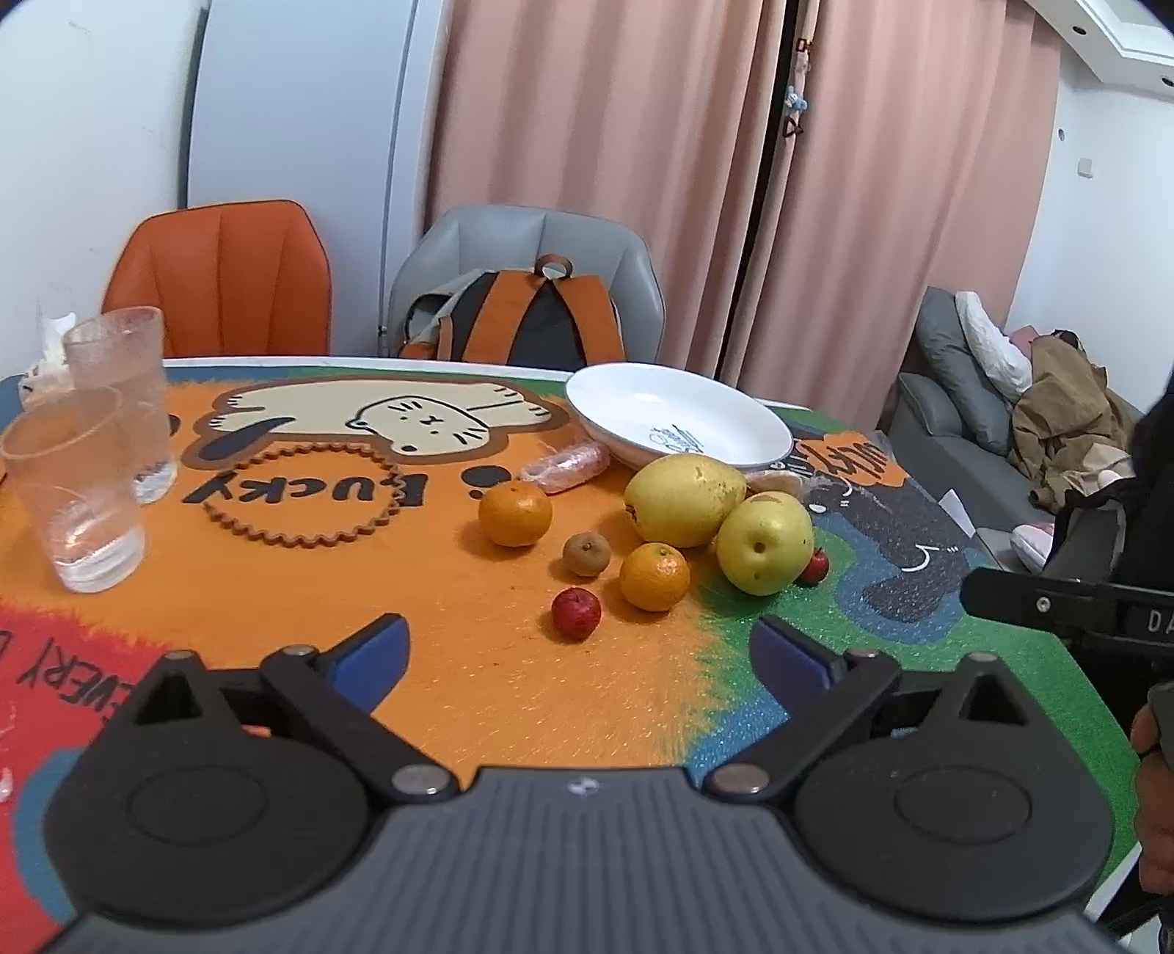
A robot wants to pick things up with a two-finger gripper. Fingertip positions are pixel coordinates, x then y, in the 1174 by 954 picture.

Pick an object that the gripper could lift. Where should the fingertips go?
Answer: [[542, 586], [596, 666]]

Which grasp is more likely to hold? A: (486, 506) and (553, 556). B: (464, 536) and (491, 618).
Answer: A

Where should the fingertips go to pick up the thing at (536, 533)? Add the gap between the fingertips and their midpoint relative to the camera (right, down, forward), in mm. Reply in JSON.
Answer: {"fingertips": [[451, 544], [570, 521]], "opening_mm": 81, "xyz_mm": [-42, 27, 333]}

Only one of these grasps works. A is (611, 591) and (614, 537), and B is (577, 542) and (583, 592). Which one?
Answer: B

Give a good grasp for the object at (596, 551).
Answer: [[534, 570], [625, 558]]

